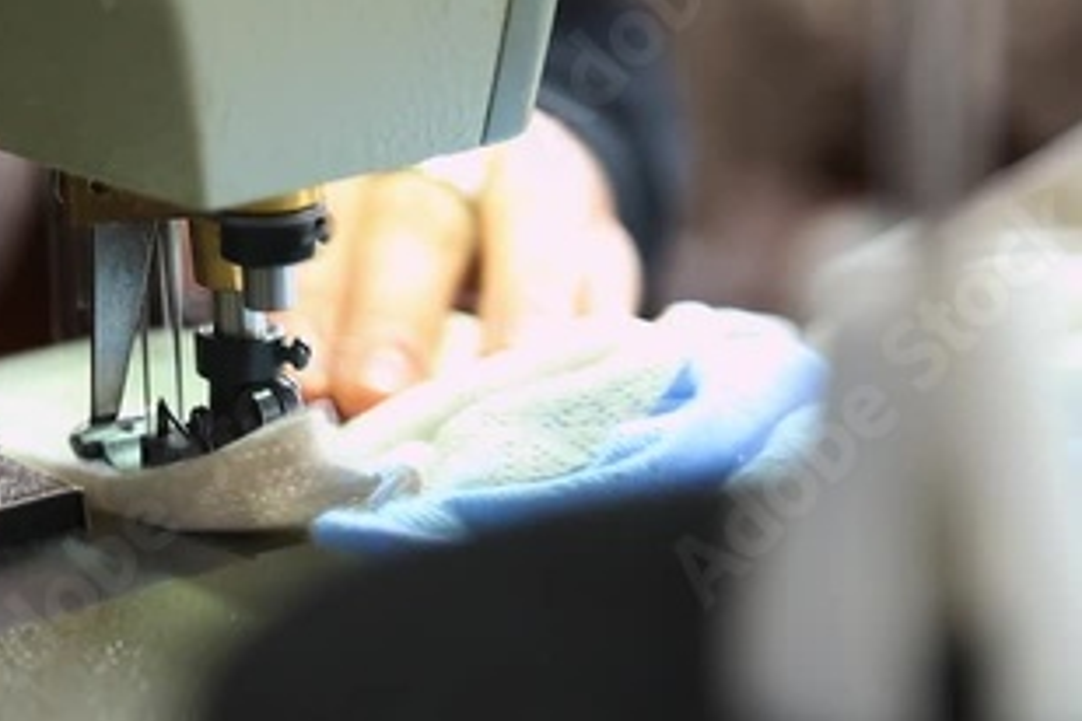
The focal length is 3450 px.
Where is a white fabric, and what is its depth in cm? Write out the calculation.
Pixel: (428, 432)
Edge pixels: (92, 502), (772, 320)
Apparent size = √((772 − 92)² + (502 − 320)²) = 704 px
Actual size ≈ 11.8 cm
Distance from the camera = focal length × actual size / apparent size = 3450 × 11.8 / 704 = 57.8 cm
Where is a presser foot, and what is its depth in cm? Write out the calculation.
Pixel: (208, 425)
Edge pixels: (85, 460), (309, 355)
Apparent size = √((309 − 85)² + (460 − 355)²) = 247 px
Actual size ≈ 4.1 cm
Distance from the camera = focal length × actual size / apparent size = 3450 × 4.1 / 247 = 57.3 cm
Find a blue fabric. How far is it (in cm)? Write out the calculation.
Pixel: (632, 460)
Edge pixels: (323, 544), (824, 383)
Apparent size = √((824 − 323)² + (544 − 383)²) = 526 px
Actual size ≈ 8.5 cm
Distance from the camera = focal length × actual size / apparent size = 3450 × 8.5 / 526 = 55.8 cm
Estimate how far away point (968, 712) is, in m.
0.406
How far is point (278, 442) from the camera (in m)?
0.559
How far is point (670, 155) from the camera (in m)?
0.792
